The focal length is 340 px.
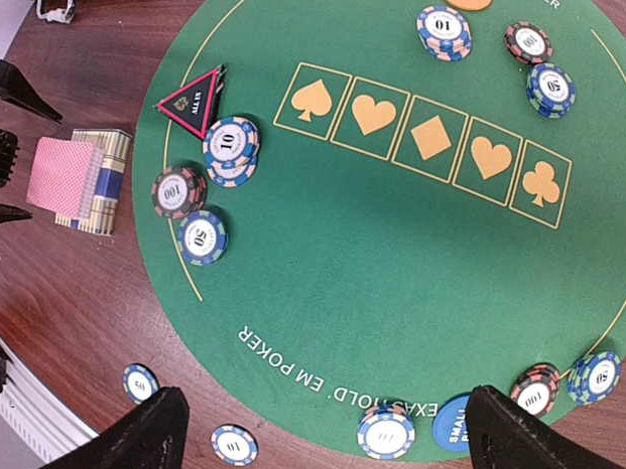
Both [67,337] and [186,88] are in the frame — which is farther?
[67,337]

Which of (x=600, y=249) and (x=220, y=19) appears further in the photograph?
(x=220, y=19)

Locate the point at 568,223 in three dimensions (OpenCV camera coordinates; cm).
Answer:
(18.8, -0.7, 20.4)

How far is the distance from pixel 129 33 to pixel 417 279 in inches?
14.17

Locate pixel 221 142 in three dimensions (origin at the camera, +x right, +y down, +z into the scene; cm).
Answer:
(-6.6, -6.6, 23.5)

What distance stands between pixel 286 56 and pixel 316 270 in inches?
6.55

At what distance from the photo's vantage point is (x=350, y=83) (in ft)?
0.77

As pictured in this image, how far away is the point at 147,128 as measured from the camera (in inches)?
10.35

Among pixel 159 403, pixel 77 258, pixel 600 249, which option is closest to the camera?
pixel 159 403

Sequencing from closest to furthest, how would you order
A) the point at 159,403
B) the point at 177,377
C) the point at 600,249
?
the point at 159,403 < the point at 600,249 < the point at 177,377

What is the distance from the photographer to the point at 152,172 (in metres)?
0.26

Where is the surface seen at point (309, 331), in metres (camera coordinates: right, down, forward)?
(-0.002, 0.068, 0.232)

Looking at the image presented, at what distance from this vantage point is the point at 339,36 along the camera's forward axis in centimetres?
23.8

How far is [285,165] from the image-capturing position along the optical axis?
0.24 meters

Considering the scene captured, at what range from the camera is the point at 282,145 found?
9.49 inches

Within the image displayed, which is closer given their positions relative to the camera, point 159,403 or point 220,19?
point 159,403

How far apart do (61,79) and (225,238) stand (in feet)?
0.98

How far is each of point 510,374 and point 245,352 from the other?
0.646 ft

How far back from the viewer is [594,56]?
0.20 m

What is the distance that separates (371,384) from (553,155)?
0.22m

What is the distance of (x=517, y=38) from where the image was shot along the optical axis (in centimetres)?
20.4

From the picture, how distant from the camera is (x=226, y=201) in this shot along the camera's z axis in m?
0.25

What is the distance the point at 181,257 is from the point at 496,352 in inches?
9.61
